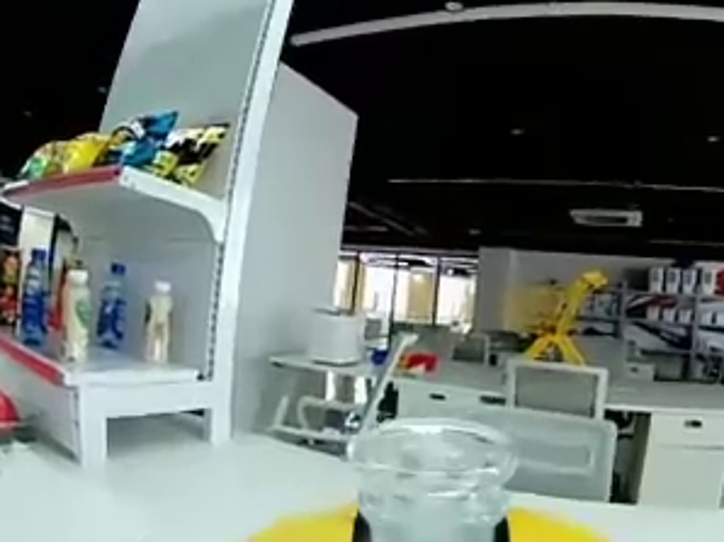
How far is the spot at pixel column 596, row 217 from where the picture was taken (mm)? Approx. 4956 mm
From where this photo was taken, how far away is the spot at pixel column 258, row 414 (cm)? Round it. Approx. 297 cm
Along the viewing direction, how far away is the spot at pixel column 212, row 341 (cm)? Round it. Approx. 107 cm
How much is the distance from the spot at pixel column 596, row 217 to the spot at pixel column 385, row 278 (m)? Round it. Approx. 2.37 m
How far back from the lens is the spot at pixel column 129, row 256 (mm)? Approx. 1201 mm
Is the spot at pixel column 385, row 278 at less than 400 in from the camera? Yes
